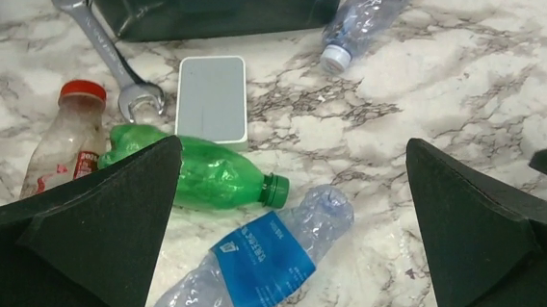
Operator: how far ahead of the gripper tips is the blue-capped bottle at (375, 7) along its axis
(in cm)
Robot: About 29.1 cm.
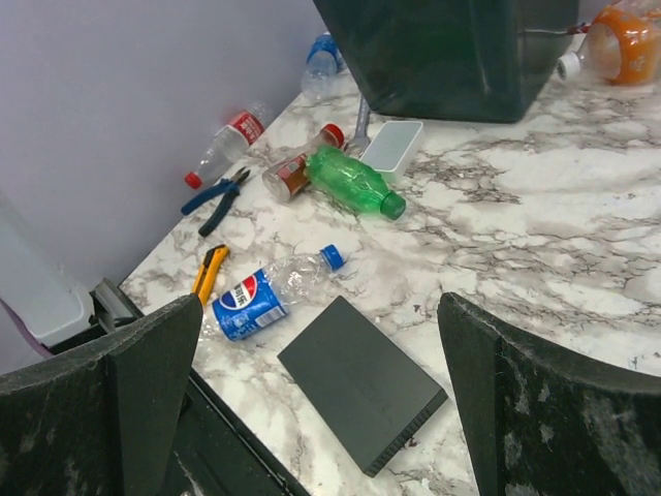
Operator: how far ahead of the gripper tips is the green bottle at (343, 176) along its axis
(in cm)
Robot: About 34.5 cm.
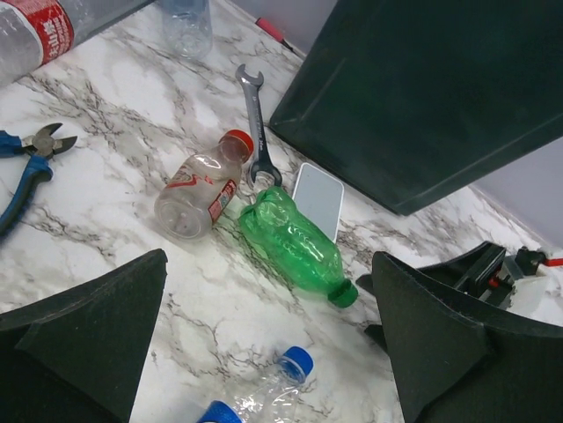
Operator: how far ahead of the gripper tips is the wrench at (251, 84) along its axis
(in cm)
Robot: About 39.5 cm.
